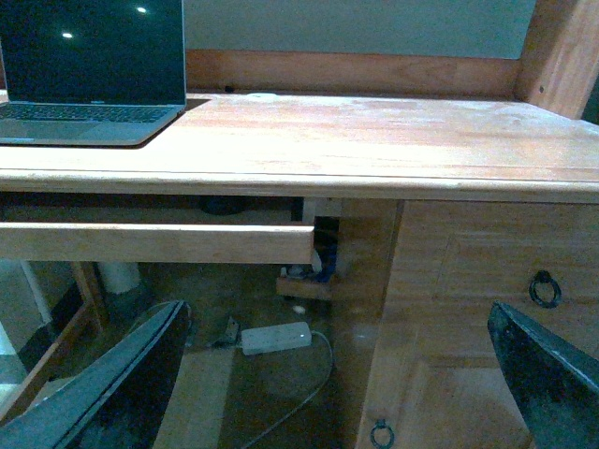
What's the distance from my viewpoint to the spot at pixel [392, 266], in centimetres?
45.0 centimetres.
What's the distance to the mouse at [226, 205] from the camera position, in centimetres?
39.4 centimetres.
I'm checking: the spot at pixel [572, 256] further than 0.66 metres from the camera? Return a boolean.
False
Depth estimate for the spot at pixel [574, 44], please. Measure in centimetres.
63.9 centimetres.
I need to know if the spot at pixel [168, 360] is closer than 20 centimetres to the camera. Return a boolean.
True
